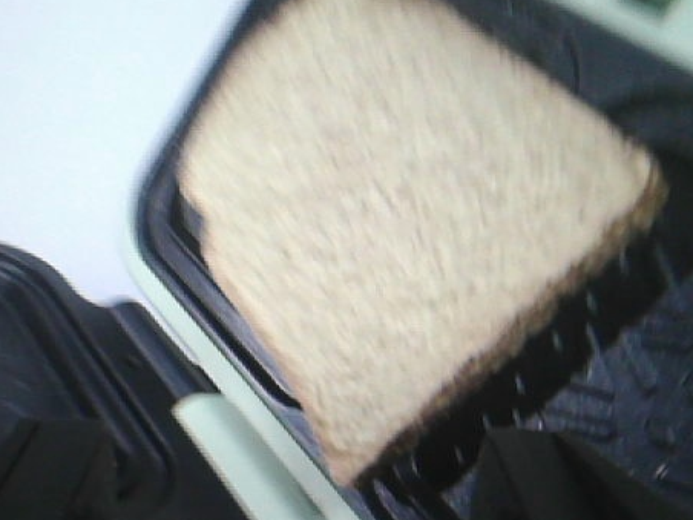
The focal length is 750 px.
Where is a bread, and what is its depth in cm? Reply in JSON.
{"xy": [405, 195], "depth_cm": 20.0}
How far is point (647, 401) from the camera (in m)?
0.17
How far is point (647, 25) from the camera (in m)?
0.18
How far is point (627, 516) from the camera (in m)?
0.08
